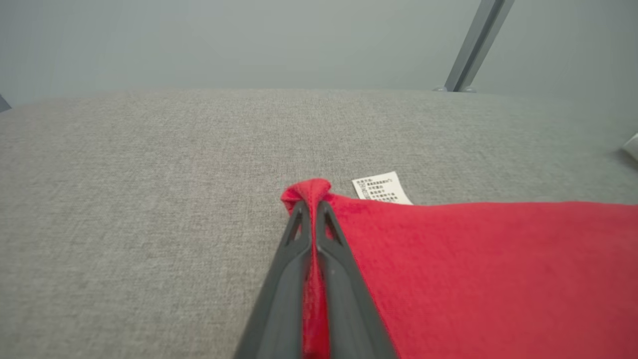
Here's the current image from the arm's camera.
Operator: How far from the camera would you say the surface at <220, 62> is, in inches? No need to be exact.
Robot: Around 17 inches.
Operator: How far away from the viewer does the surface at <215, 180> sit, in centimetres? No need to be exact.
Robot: Around 14 centimetres.
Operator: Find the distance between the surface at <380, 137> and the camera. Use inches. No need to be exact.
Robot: Around 7 inches.
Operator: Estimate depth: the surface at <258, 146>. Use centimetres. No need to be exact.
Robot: Around 16 centimetres.
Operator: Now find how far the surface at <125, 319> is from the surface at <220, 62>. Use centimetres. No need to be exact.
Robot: Around 44 centimetres.
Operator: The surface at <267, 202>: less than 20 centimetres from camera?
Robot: Yes.
